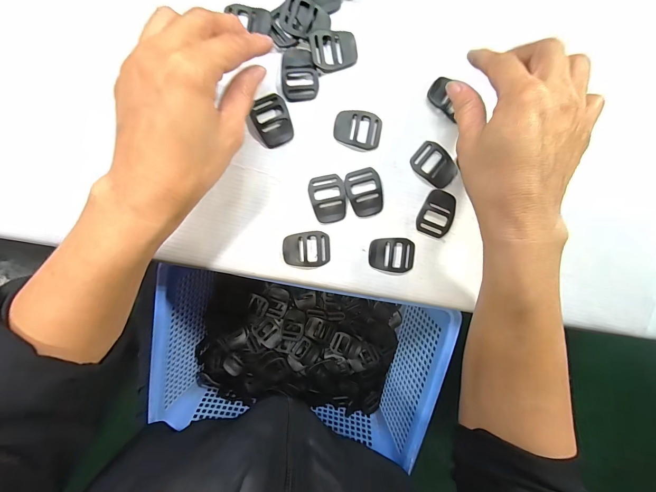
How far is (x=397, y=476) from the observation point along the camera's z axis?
254 mm

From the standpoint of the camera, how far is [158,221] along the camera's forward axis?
16.9 cm

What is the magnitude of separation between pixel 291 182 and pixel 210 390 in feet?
1.08

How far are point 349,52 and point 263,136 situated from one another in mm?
97

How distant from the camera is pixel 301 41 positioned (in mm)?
240

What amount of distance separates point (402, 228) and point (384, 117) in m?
0.09

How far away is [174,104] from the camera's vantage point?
0.15m

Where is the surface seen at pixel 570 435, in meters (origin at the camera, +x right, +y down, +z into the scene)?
(0.171, 0.134, 0.213)

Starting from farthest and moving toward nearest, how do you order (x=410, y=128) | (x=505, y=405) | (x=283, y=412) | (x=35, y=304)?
1. (x=283, y=412)
2. (x=410, y=128)
3. (x=505, y=405)
4. (x=35, y=304)

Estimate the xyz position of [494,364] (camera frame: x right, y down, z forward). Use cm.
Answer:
(12.0, 8.5, 21.6)

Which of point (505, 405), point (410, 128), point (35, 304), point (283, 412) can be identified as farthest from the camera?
point (283, 412)

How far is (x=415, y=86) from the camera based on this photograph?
0.813 ft

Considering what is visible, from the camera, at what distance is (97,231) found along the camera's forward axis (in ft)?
0.54

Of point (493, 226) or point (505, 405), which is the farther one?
point (505, 405)

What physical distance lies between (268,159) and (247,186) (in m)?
0.03

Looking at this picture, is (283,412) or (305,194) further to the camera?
(283,412)

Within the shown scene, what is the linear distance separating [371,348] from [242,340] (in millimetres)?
165

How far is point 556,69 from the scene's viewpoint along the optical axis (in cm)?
18.0

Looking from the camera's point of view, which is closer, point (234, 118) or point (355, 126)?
point (234, 118)

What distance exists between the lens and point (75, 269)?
168 mm

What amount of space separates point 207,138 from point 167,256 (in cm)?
11.1

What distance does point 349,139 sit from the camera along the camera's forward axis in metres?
0.24

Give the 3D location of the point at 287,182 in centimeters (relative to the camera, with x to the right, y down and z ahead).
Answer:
(-3.3, -5.2, 24.4)
